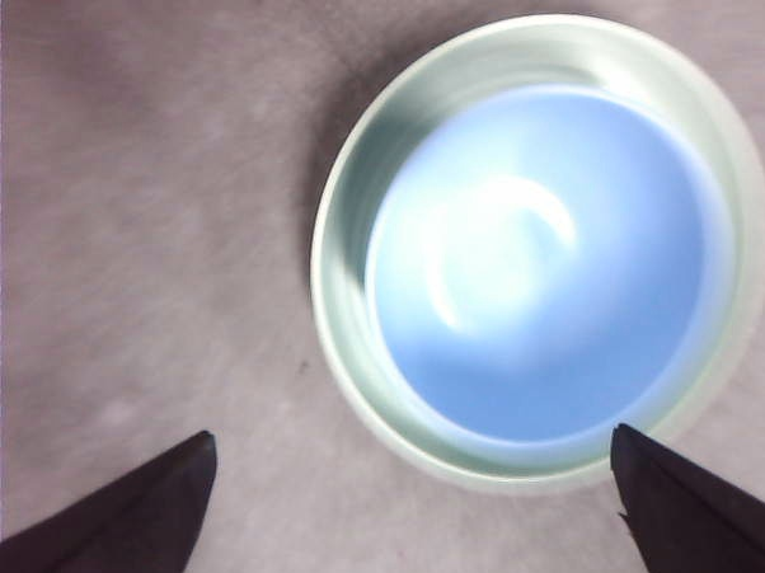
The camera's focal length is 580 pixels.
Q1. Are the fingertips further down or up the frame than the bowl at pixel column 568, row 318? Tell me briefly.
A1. In the frame, the fingertips appear further down.

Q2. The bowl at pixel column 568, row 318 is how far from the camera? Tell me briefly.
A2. Around 26.3 centimetres.

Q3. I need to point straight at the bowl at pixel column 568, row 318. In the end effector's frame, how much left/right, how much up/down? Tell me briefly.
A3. Shift 6.8 centimetres to the right and 2.7 centimetres down.

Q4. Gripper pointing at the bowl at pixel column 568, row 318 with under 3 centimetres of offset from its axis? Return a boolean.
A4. false

